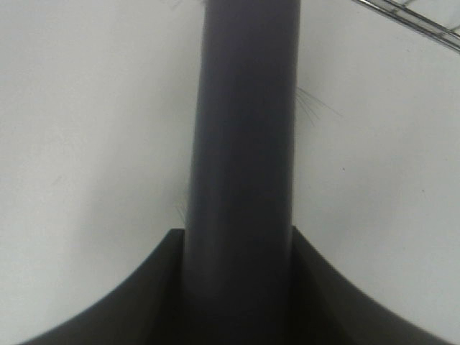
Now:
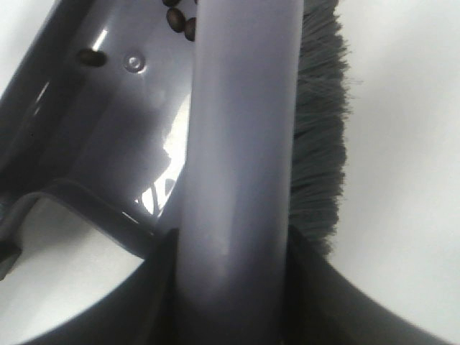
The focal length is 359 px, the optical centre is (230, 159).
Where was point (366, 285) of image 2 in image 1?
out of view
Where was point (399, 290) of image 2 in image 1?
out of view
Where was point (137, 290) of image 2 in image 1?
on the gripper
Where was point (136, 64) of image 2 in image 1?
out of view
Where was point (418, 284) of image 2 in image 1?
out of view
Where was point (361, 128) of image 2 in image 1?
out of view
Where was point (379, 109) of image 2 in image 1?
out of view
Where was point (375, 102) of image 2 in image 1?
out of view
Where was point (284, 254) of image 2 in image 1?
on the gripper
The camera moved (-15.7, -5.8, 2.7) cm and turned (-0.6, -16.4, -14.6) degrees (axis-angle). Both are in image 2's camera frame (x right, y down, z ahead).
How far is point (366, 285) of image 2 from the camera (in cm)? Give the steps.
In image 1: out of view, so can't triangulate
Estimated depth ≈ 17.9 cm
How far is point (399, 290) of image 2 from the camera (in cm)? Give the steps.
In image 1: out of view, so can't triangulate
Estimated depth ≈ 17.8 cm
